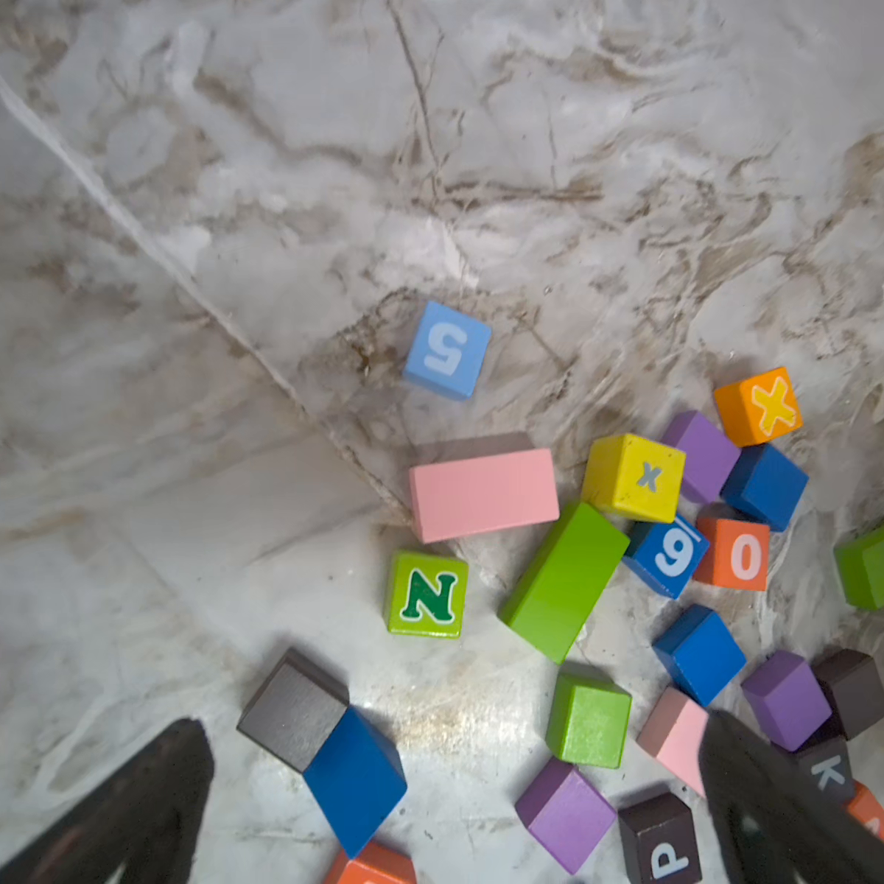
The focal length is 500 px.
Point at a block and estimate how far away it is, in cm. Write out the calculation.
Pixel: (547, 609)
Edges: (528, 641), (604, 517)
Apparent size = sqrt((604 - 528)^2 + (641 - 517)^2) = 145 px
True size ≈ 5.9 cm
Distance from the camera = focal length * true size / apparent size = 500 * 5.9 / 145 = 20.3 cm
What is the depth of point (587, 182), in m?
0.244
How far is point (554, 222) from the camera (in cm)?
23.9
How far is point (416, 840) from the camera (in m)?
0.210
